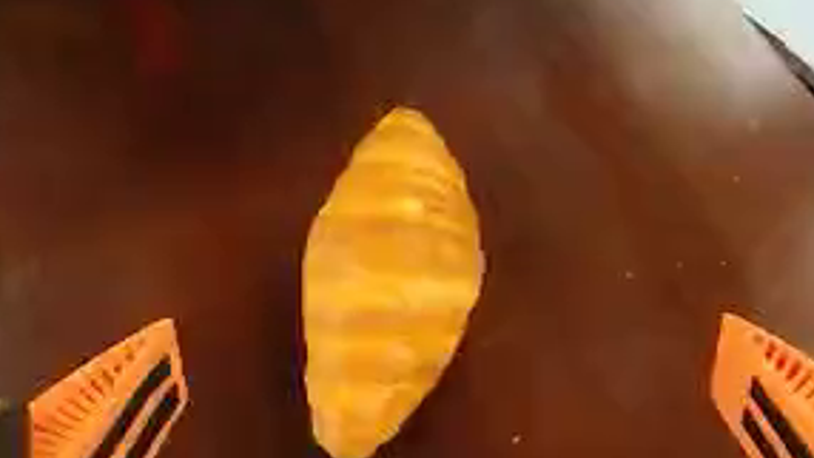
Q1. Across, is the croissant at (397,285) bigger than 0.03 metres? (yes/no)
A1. yes

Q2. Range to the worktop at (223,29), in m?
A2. ~0.355 metres

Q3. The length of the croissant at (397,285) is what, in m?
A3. ~0.125 metres

